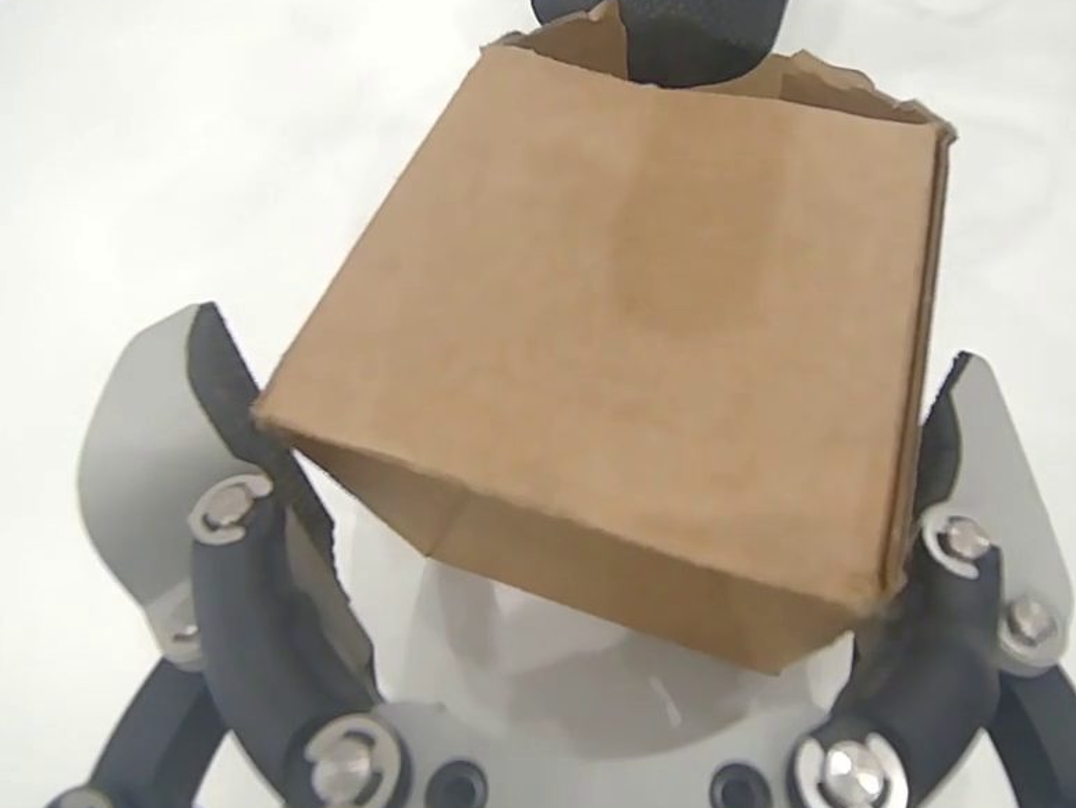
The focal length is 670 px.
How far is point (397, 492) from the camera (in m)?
0.097
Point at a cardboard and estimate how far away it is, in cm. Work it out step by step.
Position in the image: (618, 353)
Opposite edges: (373, 220), (918, 411)
Size in the image = √((918 − 373)² + (411 − 220)²) = 577 px
Actual size ≈ 8.3 cm
Distance from the camera = focal length × actual size ÷ size in the image = 670 × 8.3 ÷ 577 = 9.6 cm
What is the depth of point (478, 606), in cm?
14.7
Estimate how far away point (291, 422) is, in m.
0.086
